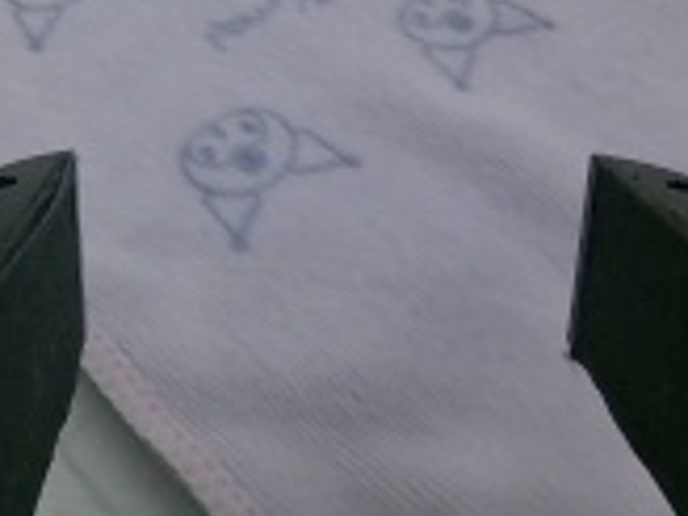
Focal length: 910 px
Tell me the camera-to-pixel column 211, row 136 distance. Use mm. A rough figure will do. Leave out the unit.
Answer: 168
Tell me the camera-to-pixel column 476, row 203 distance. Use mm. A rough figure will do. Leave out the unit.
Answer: 166
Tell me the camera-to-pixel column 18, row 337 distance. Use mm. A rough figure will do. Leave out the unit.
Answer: 79
